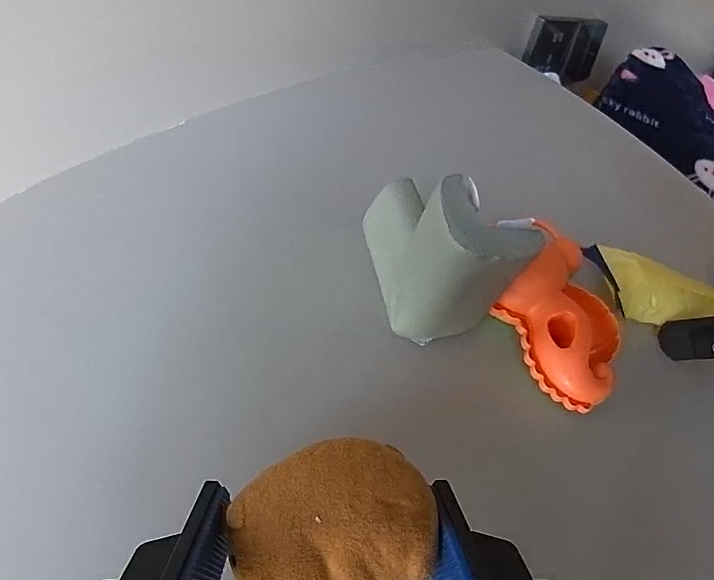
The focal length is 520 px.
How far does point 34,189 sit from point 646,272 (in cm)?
28.4

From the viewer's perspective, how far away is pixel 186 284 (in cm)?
18.5

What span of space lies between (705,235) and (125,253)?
1.145ft

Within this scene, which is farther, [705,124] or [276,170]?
[705,124]

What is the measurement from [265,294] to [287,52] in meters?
0.164

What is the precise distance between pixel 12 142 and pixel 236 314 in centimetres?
13.2

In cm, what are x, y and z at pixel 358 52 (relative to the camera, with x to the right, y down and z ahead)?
(0.2, -15.5, 31.6)

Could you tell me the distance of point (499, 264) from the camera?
0.142 metres

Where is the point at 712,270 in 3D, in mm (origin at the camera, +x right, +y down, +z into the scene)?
(225, -23, 278)

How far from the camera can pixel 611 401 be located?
0.620 feet

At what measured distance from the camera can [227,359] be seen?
16.7 centimetres

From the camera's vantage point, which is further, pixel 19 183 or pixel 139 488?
pixel 19 183

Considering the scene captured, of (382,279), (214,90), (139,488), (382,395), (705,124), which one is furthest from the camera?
(705,124)

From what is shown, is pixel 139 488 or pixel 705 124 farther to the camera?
pixel 705 124

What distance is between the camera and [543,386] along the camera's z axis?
177 mm

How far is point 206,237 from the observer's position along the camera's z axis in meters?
0.202

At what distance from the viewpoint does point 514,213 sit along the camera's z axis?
0.254 metres

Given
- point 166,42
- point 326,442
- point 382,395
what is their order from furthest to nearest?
point 166,42 → point 382,395 → point 326,442

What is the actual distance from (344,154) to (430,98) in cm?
10.0

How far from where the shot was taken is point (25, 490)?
0.123 m

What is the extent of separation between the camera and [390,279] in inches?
7.31

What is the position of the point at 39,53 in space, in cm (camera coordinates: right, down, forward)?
(-12.8, -10.5, 17.3)

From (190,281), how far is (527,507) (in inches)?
5.58
